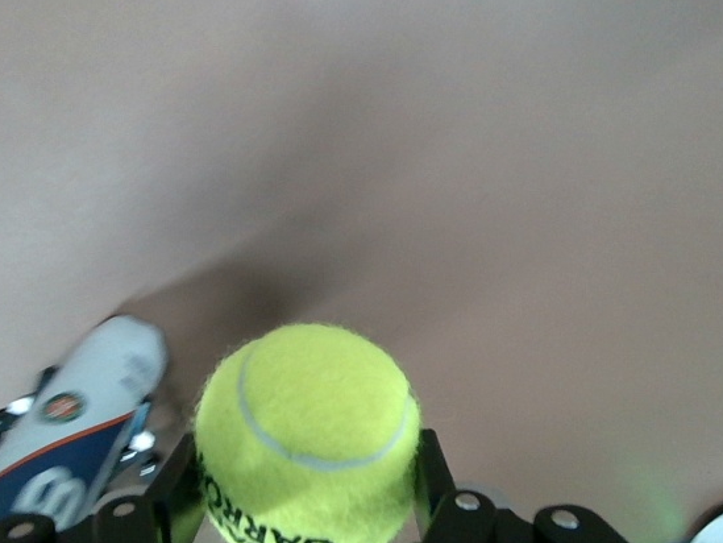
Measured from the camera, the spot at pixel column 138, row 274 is 17in away.
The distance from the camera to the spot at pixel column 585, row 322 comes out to 17in.
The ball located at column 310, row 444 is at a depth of 5in.
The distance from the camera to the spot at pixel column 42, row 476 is 12in.
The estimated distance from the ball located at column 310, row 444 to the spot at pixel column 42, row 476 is 11in.
